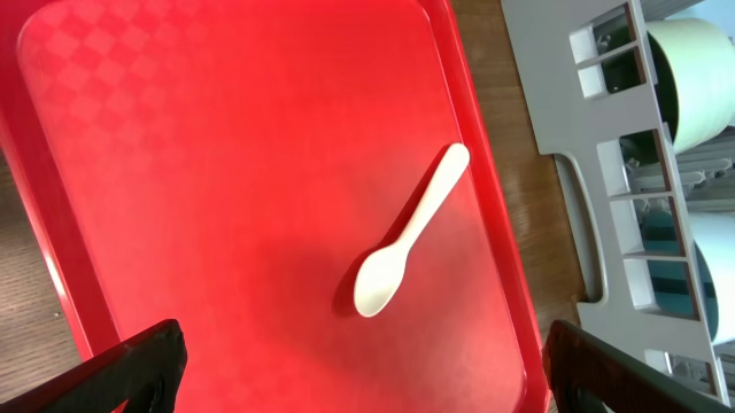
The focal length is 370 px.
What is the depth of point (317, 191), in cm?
25.7
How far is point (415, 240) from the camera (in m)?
0.275
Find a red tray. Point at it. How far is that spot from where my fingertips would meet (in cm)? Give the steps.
Where the fingertips would meet: at (364, 339), depth: about 9.5 cm
Red tray: at (227, 130), depth: about 23.4 cm
Forward = object depth - fingertip depth = 23.4 - 9.5 = 13.9 cm
Right of the fingertips: about -8.7 cm
Down from the fingertips: about -8.2 cm
Straight-line distance = sqrt(forward^2 + right^2 + down^2) = sqrt(13.9^2 + (-8.7)^2 + (-8.2)^2) = 18.3 cm
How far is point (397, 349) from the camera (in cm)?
27.6
